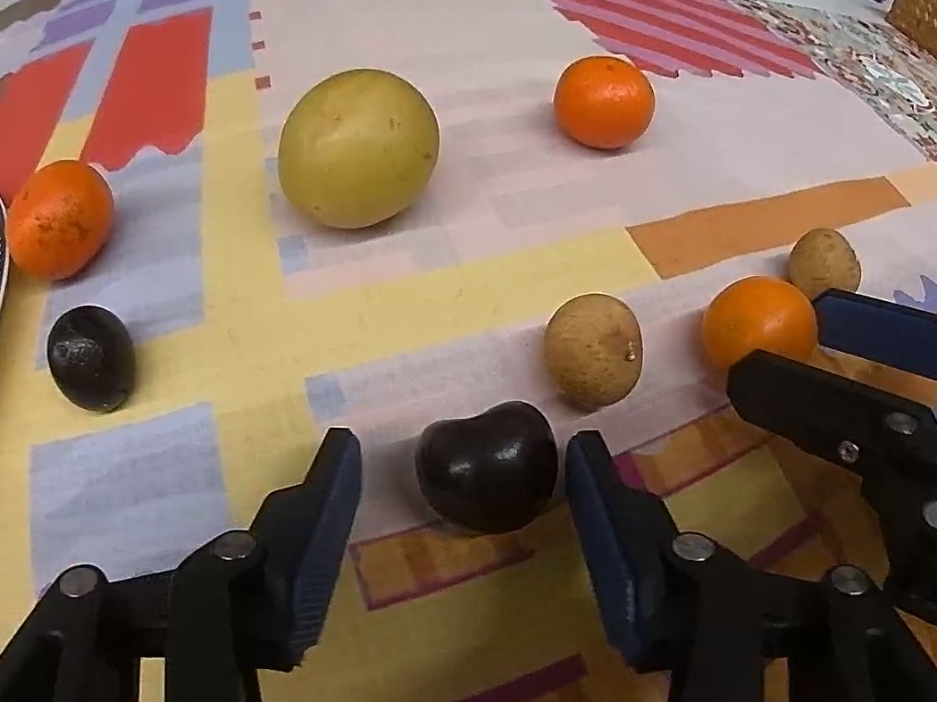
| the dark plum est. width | 29 mm |
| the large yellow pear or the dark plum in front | the dark plum |
